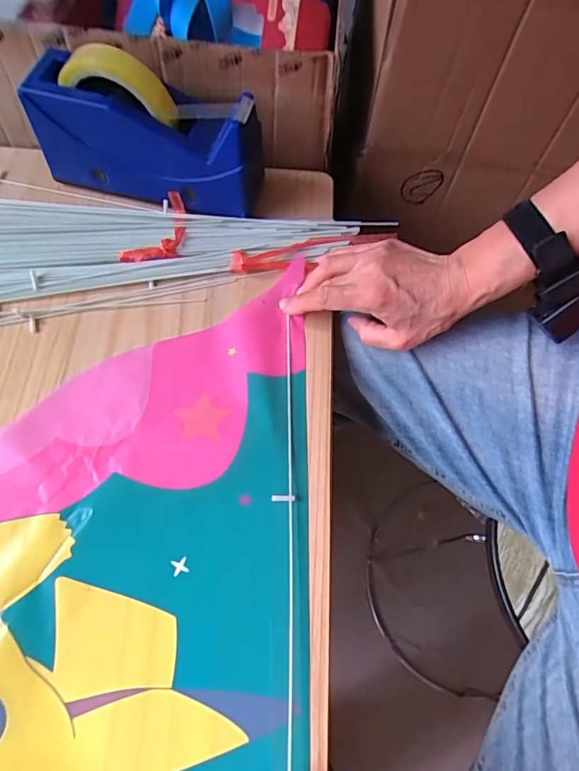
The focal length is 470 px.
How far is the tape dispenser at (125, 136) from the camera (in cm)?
42.8
